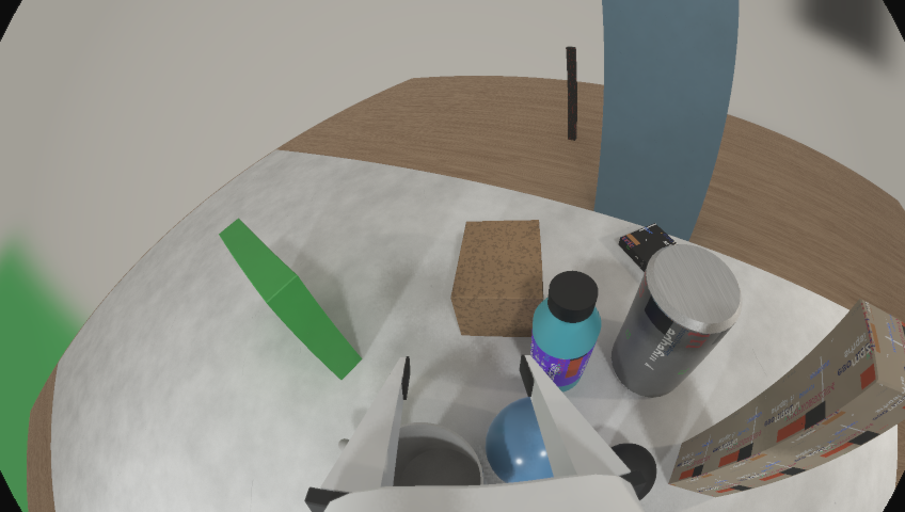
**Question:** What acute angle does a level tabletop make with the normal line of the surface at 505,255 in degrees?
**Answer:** 90

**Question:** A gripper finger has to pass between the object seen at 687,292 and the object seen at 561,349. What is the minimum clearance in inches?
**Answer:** 1

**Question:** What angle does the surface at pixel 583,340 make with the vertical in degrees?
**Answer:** 26

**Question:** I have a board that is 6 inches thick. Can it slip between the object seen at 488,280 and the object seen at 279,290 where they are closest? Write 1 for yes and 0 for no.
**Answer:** 0

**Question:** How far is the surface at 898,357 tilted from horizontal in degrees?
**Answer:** 0

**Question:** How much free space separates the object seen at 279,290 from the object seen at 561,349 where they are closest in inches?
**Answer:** 6

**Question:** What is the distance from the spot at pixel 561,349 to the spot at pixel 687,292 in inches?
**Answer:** 3

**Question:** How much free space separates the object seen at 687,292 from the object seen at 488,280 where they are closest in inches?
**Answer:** 3

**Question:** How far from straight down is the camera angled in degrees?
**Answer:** 47

